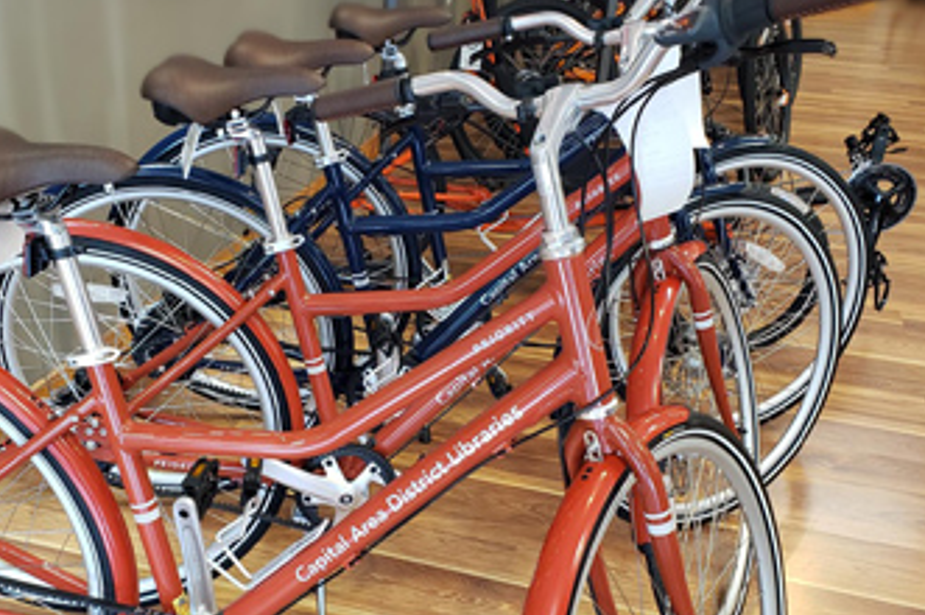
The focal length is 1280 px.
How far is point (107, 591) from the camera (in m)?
1.99
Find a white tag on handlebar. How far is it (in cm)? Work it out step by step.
Pixel: (666, 143)
Opposite edges: (655, 216), (677, 54)
Size in pixels = √((677 − 655)² + (216 − 54)²) = 163 px
True size ≈ 23.8 cm
Distance = focal length × true size ÷ size in pixels = 1280 × 23.8 ÷ 163 = 186.9 cm
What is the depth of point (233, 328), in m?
2.27
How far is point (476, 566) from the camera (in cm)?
266.3
